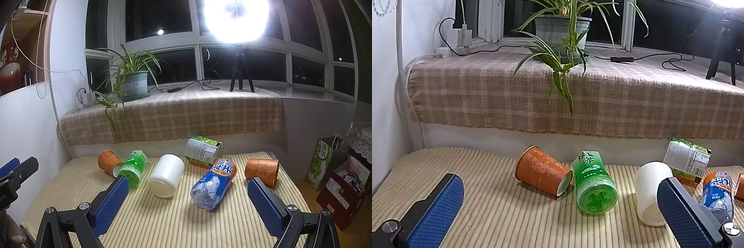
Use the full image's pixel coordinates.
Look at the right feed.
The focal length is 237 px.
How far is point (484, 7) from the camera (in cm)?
104.9
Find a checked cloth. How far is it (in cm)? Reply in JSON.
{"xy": [596, 98], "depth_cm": 47.5}
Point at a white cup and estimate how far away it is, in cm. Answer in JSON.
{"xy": [651, 194], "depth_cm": 32.2}
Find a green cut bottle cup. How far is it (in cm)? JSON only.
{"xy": [594, 182], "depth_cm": 34.4}
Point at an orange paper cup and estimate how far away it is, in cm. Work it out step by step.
Position in the image: (544, 175)
Endpoints: (519, 158), (567, 188)
Apparent size = √((567 - 519)² + (188 - 158)²) = 57 px
True size ≈ 9.8 cm
Distance from the camera = focal length · true size / apparent size = 237 · 9.8 / 57 = 40.7 cm
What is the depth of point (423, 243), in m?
0.07
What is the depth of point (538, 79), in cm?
46.4
